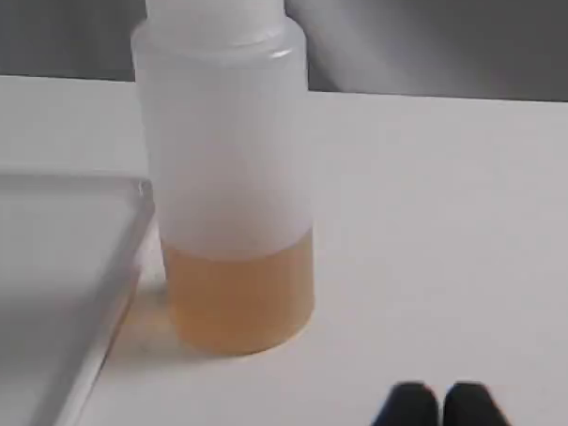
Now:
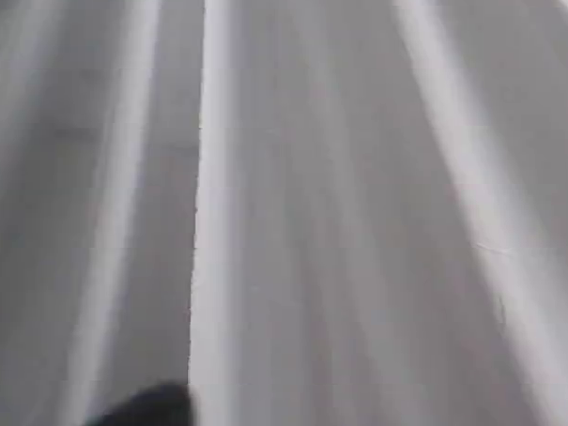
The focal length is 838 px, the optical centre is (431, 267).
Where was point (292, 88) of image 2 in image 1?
out of view
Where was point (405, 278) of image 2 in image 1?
out of view
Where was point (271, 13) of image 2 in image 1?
out of view
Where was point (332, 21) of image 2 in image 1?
out of view
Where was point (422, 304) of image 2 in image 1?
out of view
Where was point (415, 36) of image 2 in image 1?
out of view
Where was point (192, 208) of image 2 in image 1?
out of view
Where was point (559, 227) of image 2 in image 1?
out of view
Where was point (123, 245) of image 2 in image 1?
out of view
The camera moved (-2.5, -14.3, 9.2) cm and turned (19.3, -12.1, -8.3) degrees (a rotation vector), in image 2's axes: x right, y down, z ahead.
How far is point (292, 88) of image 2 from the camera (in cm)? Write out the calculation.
Same point in image 1: out of view, so can't triangulate
Estimated depth ≈ 97.0 cm
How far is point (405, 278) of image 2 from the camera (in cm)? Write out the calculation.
Same point in image 1: out of view, so can't triangulate
Estimated depth ≈ 100.4 cm
